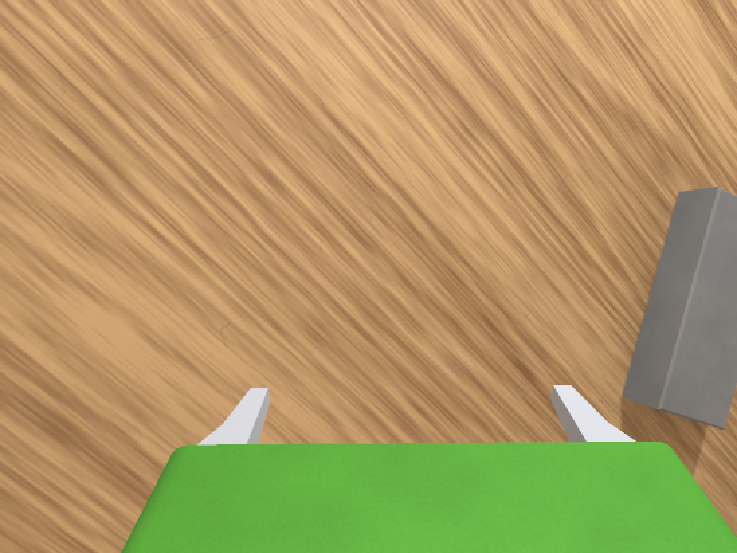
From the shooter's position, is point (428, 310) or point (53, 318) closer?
point (53, 318)

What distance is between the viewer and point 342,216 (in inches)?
9.06

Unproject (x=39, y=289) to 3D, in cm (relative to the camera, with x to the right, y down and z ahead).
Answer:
(-12.9, 0.5, 19.9)

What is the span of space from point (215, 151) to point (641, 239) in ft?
0.760

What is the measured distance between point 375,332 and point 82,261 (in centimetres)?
12.7

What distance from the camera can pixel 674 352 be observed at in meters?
0.254

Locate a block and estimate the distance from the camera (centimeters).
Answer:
(701, 306), 25.7 centimeters

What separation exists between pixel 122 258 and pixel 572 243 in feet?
0.719

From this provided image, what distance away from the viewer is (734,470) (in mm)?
304

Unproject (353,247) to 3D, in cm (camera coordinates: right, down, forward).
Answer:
(-0.7, -1.4, 23.2)

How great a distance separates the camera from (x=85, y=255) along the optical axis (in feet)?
0.664

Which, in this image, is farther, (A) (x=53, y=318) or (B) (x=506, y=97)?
(B) (x=506, y=97)

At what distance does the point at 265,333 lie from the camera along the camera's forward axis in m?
0.223

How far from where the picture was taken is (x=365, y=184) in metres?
0.232

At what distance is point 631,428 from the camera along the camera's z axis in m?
0.281

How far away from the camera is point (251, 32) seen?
215mm

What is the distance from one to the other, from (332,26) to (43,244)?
15.3cm
